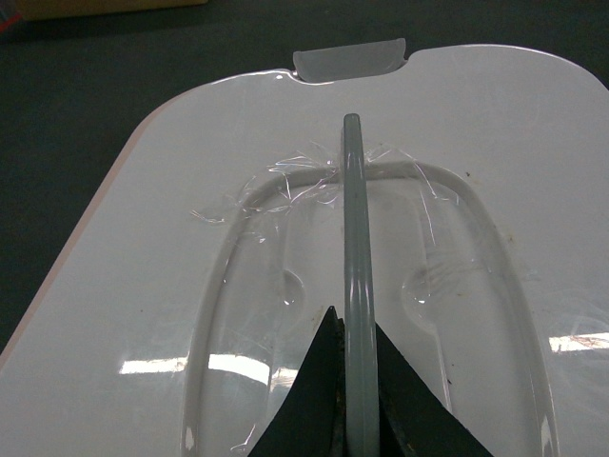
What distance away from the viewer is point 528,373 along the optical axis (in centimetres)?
10.0

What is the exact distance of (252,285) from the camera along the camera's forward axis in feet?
0.43

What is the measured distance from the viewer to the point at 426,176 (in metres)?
0.15

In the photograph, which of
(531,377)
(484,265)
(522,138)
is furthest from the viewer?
(522,138)

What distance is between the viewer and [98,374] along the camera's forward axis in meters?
0.12

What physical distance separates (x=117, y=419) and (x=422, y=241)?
0.11m

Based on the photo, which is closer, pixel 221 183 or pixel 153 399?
pixel 153 399

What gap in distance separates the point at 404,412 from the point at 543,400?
0.06 m

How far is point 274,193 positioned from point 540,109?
0.408 ft

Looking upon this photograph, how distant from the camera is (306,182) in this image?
0.524 ft

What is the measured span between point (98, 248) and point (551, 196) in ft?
0.57

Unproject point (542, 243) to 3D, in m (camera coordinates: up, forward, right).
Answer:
(-0.002, 0.121, 0.073)

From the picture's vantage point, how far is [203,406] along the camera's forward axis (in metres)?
0.11

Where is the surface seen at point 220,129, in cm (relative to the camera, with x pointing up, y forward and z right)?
(5.4, 19.4, -4.6)

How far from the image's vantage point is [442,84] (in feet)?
0.62

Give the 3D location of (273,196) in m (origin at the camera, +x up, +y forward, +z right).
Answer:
(0.016, 0.155, -0.016)

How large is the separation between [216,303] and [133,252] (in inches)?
1.79

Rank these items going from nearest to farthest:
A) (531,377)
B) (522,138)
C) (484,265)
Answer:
1. (531,377)
2. (484,265)
3. (522,138)

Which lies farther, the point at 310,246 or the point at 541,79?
the point at 541,79

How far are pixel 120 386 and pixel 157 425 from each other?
18 mm

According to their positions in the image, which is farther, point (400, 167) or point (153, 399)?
point (400, 167)

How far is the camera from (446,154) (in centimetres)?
15.9

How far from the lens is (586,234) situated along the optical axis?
126 millimetres
